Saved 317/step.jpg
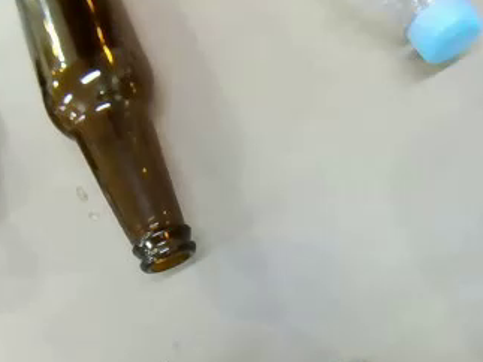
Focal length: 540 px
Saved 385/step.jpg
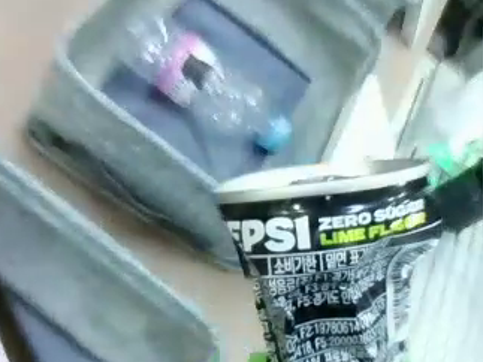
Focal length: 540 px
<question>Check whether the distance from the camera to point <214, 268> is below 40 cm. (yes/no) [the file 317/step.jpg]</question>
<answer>yes</answer>
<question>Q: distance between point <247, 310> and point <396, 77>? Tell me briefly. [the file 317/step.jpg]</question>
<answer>Best guess: 13.1 cm.</answer>
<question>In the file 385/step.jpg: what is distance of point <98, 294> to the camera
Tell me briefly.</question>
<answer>I'd say 35.6 cm.</answer>
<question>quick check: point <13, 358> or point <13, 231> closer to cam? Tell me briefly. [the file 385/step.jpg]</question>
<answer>The nearer one is point <13, 358>.</answer>
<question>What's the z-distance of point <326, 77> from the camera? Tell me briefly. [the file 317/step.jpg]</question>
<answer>25.8 cm.</answer>
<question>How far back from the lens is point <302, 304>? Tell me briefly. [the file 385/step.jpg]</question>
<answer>Somewhere near 11.2 cm.</answer>
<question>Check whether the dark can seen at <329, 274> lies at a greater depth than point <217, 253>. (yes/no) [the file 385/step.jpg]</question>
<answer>no</answer>
